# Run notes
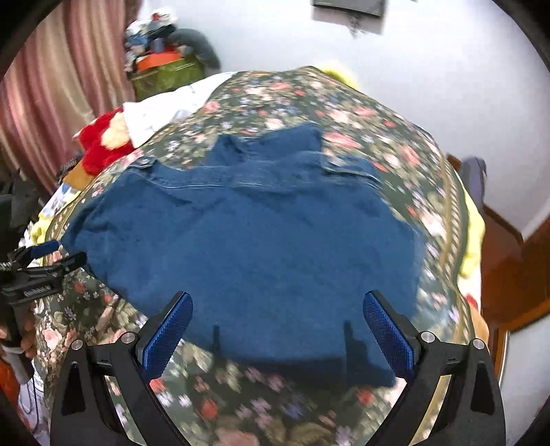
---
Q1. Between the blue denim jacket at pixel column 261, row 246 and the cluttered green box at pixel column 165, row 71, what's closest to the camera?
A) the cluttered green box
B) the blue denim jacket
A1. B

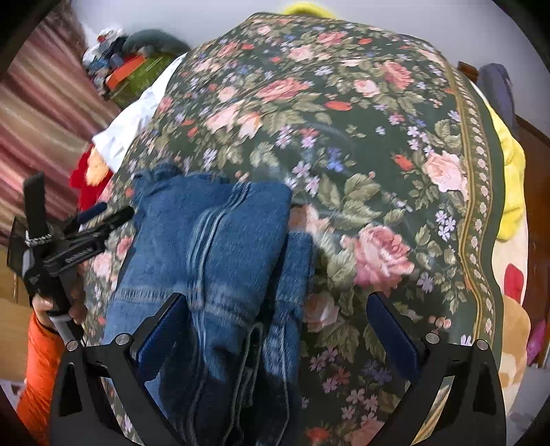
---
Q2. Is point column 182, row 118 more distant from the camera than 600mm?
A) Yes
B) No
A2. B

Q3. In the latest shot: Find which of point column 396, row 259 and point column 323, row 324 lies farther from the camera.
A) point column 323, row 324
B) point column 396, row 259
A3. A

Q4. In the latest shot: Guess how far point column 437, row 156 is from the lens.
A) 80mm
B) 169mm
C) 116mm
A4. B

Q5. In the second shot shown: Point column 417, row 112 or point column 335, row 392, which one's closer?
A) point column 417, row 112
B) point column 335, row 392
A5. B

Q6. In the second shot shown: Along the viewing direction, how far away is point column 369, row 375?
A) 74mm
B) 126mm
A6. B

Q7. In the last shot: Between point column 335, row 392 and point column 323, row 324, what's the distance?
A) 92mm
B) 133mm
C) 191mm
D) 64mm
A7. D

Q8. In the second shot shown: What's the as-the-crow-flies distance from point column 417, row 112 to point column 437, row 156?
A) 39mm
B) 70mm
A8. B

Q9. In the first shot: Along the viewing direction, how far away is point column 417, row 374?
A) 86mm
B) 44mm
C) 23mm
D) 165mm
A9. B

